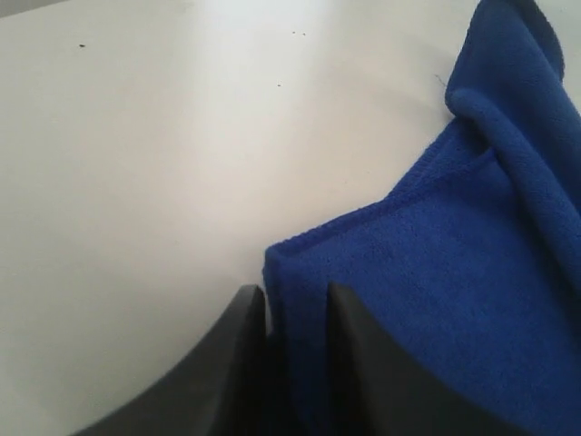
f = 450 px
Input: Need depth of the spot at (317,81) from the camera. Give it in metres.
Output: 0.248 m
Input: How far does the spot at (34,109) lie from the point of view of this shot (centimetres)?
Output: 18.7 cm
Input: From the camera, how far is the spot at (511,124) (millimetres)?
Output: 202 mm
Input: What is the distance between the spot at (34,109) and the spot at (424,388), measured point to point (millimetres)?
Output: 183 mm
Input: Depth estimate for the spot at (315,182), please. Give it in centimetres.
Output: 19.2 cm
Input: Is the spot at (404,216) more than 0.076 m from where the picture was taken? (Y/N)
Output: Y
